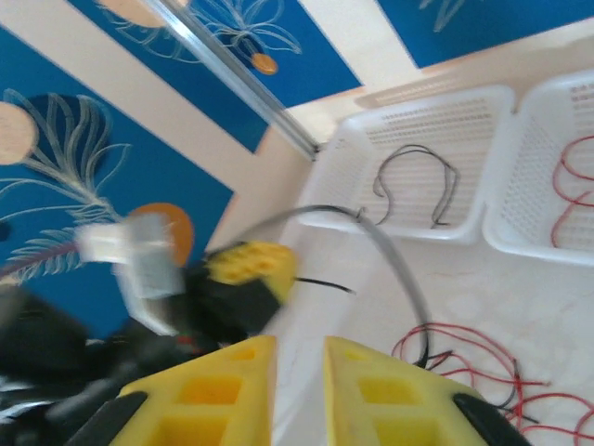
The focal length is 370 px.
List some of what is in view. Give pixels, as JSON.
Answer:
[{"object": "black cable", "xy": [408, 279]}]

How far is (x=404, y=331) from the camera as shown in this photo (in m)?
0.56

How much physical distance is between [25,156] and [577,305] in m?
0.85

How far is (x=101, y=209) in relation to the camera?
2.300 feet

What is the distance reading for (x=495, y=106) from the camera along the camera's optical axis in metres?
0.56

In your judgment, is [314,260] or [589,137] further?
[314,260]

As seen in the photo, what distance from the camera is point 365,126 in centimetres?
75.8

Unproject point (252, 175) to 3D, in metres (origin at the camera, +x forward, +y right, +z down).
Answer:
(0.926, -0.107, -0.121)

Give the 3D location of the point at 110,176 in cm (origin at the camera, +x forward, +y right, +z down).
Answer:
(70.8, -36.0, -9.2)

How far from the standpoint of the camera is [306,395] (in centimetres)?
62.4

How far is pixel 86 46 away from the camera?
671mm

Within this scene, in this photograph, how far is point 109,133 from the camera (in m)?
0.70

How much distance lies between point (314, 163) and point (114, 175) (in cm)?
51.4

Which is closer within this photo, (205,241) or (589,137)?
(589,137)

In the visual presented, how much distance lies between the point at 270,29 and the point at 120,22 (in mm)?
293

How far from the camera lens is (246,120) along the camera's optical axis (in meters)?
0.91

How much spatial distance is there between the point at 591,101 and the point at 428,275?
1.055ft

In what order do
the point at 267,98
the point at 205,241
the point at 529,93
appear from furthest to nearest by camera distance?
the point at 267,98 > the point at 205,241 > the point at 529,93
